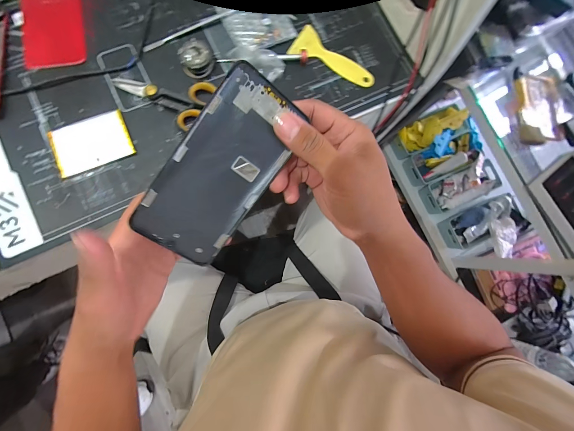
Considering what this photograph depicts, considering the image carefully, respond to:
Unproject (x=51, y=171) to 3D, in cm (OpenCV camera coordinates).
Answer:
(-28.6, -5.3, 31.3)

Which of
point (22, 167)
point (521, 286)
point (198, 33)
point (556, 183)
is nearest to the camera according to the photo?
point (22, 167)

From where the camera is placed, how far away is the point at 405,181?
0.869 meters

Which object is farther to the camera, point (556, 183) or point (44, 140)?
point (556, 183)

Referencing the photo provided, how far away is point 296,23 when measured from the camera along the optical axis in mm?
365

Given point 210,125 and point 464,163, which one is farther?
point 464,163

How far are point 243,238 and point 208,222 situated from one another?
0.892m

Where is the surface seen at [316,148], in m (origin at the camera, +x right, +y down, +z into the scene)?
(0.022, -0.050, 0.190)

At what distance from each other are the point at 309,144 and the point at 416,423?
202mm

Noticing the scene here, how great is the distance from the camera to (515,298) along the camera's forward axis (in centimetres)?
77.8

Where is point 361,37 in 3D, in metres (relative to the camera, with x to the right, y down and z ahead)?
(0.108, -0.260, 0.376)

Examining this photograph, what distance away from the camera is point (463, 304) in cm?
27.6

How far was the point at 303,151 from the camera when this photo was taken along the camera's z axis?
0.193m

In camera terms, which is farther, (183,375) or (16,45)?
(183,375)

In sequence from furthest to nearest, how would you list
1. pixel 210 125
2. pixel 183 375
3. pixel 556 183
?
pixel 556 183
pixel 183 375
pixel 210 125

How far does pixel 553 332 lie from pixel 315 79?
1068mm

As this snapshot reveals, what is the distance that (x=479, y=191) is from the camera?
76.1cm

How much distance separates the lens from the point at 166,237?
0.209 meters

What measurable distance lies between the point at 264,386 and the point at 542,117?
31.82 inches

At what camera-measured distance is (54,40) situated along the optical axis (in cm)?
33.2

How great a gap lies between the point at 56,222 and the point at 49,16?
0.273m

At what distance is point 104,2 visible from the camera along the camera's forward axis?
0.350 meters

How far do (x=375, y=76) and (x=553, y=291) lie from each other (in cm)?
90.3
